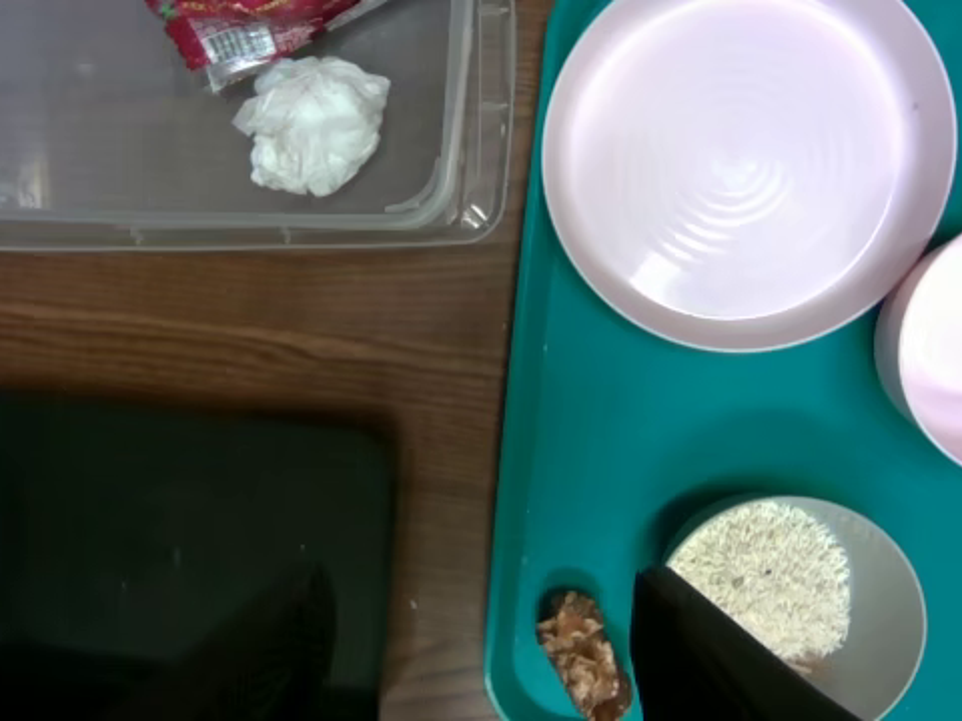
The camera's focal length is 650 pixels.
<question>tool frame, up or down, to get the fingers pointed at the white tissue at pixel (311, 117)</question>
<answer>Shift up.</answer>
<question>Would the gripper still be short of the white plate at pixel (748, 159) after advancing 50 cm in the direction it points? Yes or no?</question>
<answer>no</answer>
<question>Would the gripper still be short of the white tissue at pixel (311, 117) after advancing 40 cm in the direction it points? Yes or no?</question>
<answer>no</answer>
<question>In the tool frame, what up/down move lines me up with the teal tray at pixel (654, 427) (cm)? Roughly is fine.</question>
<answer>It's 11 cm down.</answer>
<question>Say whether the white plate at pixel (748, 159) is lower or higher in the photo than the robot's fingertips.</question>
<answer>In the photo, the white plate at pixel (748, 159) appears higher than the robot's fingertips.</answer>
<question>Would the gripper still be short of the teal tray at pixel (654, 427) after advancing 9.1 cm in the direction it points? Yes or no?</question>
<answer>yes</answer>
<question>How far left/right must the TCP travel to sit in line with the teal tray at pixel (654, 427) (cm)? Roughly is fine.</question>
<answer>9 cm right, more or less.</answer>
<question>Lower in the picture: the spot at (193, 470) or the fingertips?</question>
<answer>The fingertips are lower in the picture.</answer>
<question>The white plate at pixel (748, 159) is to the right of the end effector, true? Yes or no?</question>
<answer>yes</answer>
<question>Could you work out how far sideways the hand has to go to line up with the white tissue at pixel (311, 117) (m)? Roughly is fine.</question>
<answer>From here, 0.08 m left.</answer>
